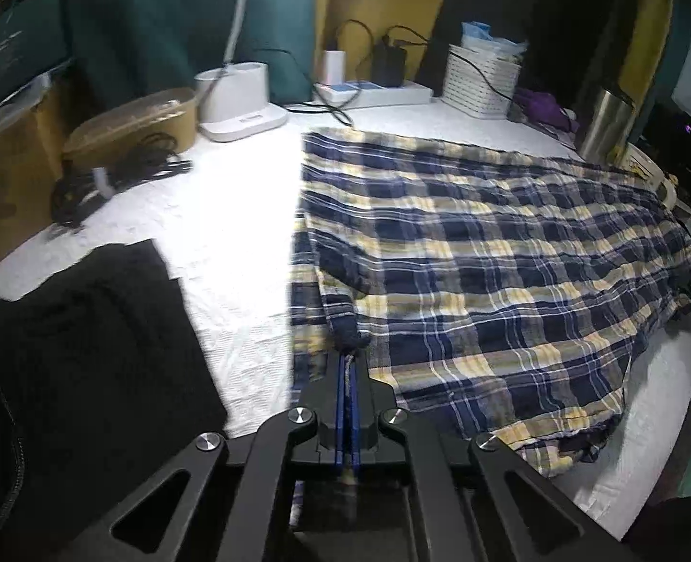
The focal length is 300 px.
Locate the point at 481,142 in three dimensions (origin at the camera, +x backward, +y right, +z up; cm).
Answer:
(-33.5, 18.4, 18.9)

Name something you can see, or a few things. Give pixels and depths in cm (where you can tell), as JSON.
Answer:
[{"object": "power strip", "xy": [372, 93], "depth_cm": 36.1}, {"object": "white table cover", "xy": [234, 215], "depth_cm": 20.4}, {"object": "black garment", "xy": [86, 349]}]

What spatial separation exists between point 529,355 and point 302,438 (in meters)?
0.132

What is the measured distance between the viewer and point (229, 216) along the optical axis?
204mm

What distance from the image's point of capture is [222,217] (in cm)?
20.2

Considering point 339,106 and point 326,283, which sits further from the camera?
point 339,106

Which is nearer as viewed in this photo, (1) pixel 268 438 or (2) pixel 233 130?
(1) pixel 268 438

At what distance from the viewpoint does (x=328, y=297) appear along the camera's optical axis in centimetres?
14.9

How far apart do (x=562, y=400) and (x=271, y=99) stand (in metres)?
0.450

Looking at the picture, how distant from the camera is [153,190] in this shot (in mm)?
220

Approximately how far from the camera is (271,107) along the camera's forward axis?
0.327 m

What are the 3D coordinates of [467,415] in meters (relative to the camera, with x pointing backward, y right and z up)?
(-0.112, 0.054, -0.060)

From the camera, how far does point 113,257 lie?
0.487ft

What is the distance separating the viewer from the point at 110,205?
8.07 inches

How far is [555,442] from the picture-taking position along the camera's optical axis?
99mm

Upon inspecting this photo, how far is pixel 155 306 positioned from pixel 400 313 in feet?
0.449

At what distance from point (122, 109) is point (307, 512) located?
0.424m

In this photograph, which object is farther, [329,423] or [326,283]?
[326,283]
